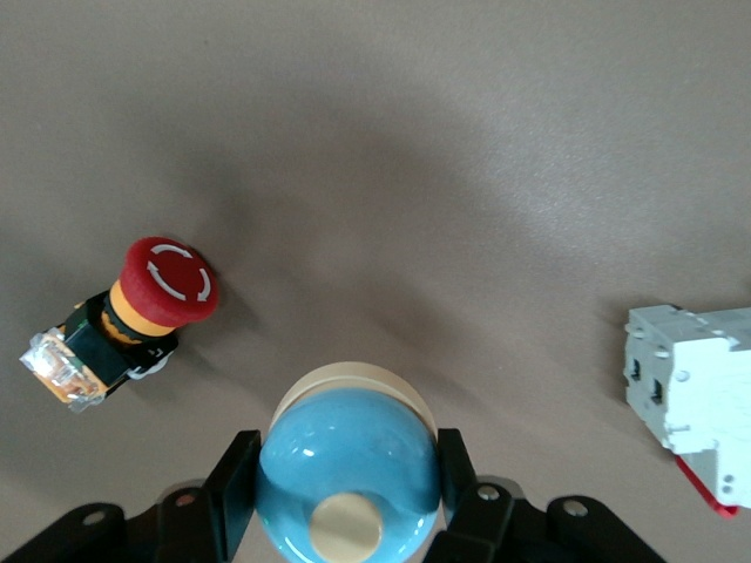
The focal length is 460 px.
Does the red button at x=168, y=282 measure wider than 2.7 in across?
Answer:
no
